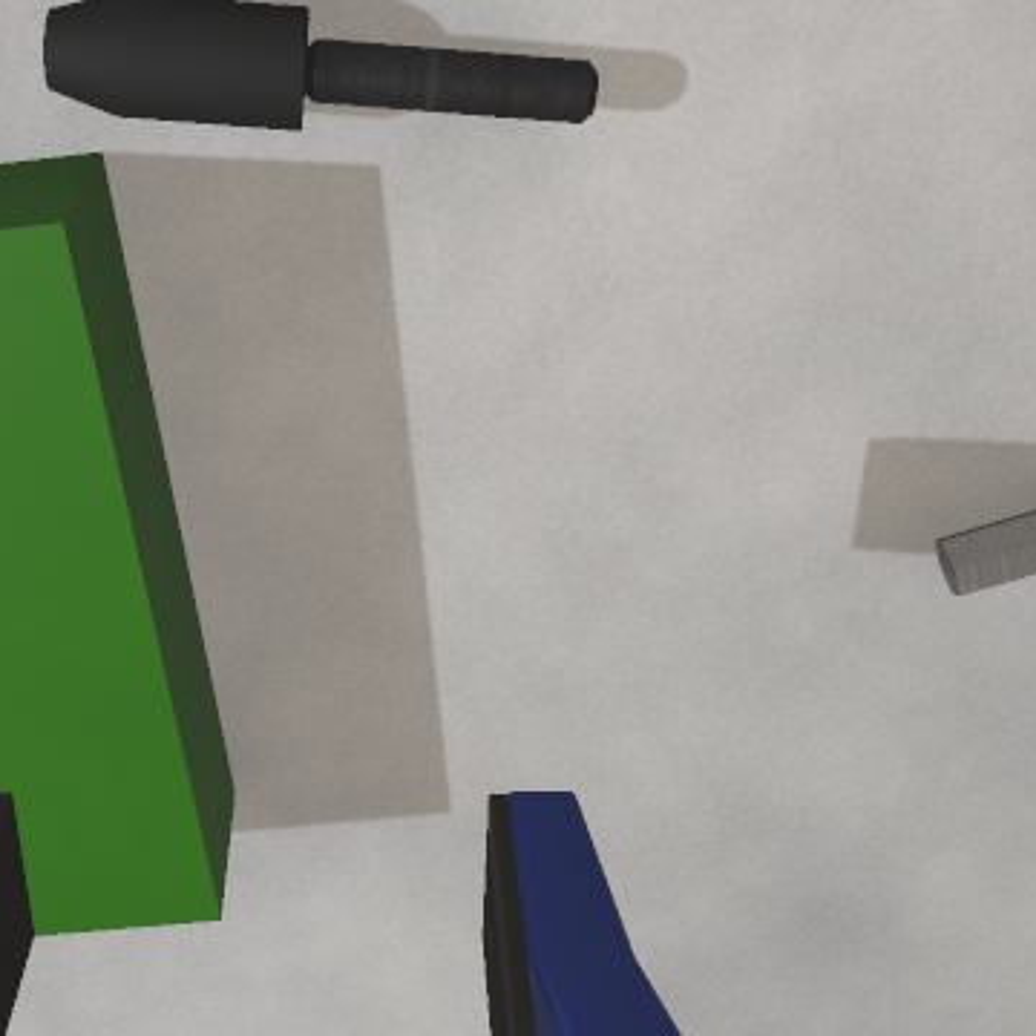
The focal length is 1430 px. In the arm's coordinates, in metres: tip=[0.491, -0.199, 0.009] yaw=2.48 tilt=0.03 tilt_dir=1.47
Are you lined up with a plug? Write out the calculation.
Plug: pixel (274, 67)
Where the gripper would land: (291, 440)
Gap right in the picture: about 0.000 m
Gap up in the picture: about 0.047 m
Picture right, in the arm's axes = (cos(yaw), sin(yaw)) = (cos(2.48), sin(2.48)) = (-0.789, 0.614)
Picture up, in the arm's axes = (-sin(yaw), cos(yaw)) = (-0.614, -0.789)
Move = gap right * picture right + gap up * picture up = 0.000 * (-0.789, 0.614) + 0.047 * (-0.614, -0.789) = (-0.029, -0.037) m
Target = tip + move = (0.491, -0.199) + (-0.029, -0.037) = (0.462, -0.236) m
Length of the move = sqrt((-0.029)^2 + (-0.037)^2) = 0.047 m
Lined up (within 0.02 m)? 0.047 >= 0.02, so no
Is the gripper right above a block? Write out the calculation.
Block: pixel (12, 519)
Where the gripper would land: (291, 440)
Gap right in the picture: about -0.029 m
Gap up in the picture: about 0.003 m
Picture right, in the arm's axes = (cos(yaw), sin(yaw)) = (cos(2.48), sin(2.48)) = (-0.789, 0.614)
Picture up, in the arm's axes = (-sin(yaw), cos(yaw)) = (-0.614, -0.789)
Move = gap right * picture right + gap up * picture up = -0.029 * (-0.789, 0.614) + 0.003 * (-0.614, -0.789) = (0.021, -0.020) m
Target = tip + move = (0.491, -0.199) + (0.021, -0.020) = (0.512, -0.219) m
Length of the move = sqrt(0.021^2 + (-0.020)^2) = 0.029 m
Lined up (within 0.02 m)? 0.029 >= 0.02, so no
